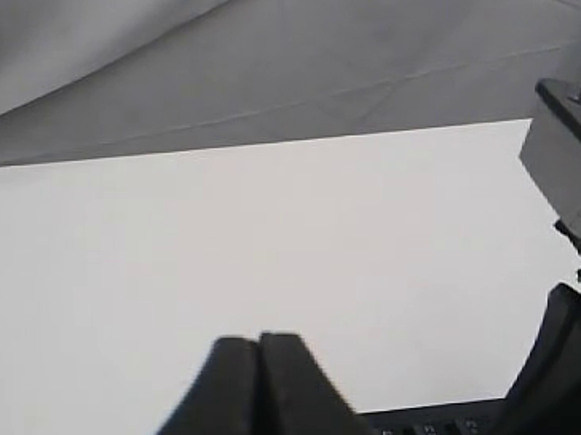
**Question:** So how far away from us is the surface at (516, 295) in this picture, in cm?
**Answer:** 47.6 cm

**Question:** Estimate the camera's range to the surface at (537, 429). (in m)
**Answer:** 0.295 m

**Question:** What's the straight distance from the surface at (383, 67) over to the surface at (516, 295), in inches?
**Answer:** 25.2 in

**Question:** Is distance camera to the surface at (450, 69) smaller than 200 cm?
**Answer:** Yes

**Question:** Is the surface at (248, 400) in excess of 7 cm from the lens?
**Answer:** Yes

